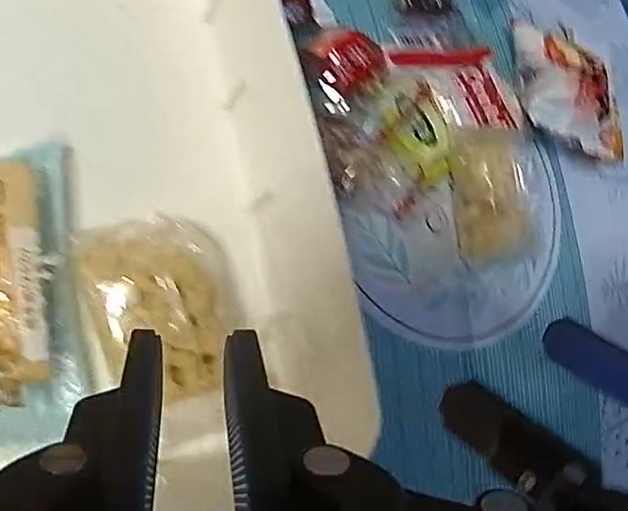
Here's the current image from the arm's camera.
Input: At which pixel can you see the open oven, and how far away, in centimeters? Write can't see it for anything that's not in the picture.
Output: can't see it
Input: Looking at this photo, what's the depth of pixel (235, 99) (centimeters)?
Output: About 31 cm from the camera.
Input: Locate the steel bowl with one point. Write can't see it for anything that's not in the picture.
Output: can't see it
